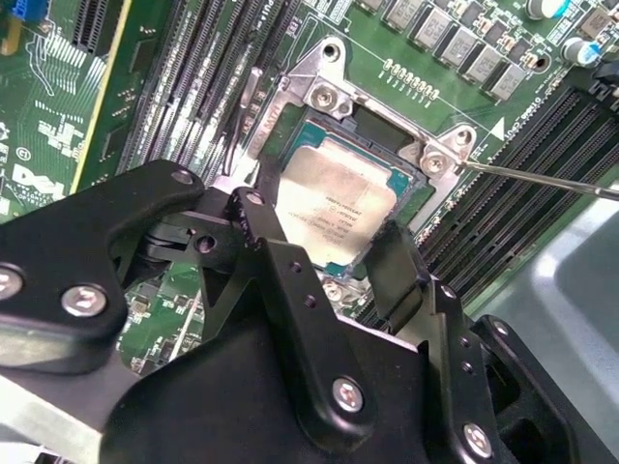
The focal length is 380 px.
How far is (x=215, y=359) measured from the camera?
0.066 m

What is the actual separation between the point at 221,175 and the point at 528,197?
121 mm

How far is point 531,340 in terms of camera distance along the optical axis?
0.152 meters

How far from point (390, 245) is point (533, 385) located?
0.065 meters

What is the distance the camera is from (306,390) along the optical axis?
2.40 inches

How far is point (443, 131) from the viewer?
13.9 cm

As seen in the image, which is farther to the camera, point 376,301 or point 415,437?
point 376,301

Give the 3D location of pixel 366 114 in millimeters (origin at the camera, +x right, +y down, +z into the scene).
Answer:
(20, -41, 135)

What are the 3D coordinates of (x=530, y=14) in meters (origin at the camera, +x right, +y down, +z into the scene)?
(0.070, -0.067, 0.118)

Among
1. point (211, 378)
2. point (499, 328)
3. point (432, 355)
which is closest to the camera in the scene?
point (211, 378)

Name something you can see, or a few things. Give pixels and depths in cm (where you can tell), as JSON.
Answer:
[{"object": "thin metal lever rod", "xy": [542, 178]}, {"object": "socket", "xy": [382, 127], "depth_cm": 13.7}, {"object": "cpu", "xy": [334, 203], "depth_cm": 14.5}]

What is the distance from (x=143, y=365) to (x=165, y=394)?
171mm

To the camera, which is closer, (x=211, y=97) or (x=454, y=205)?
(x=211, y=97)

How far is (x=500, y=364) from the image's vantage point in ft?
0.341

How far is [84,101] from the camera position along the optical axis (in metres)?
0.134

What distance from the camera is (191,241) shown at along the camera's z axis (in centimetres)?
10.3

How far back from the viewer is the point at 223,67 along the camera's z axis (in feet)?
0.416

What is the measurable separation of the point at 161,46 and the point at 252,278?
0.279ft
